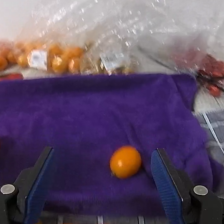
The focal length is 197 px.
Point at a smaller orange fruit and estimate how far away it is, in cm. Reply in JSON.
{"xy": [125, 161], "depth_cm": 20.2}
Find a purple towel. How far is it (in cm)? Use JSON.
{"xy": [81, 114], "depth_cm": 29.8}
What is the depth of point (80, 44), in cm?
40.2
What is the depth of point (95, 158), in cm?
23.4
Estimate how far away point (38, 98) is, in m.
0.326
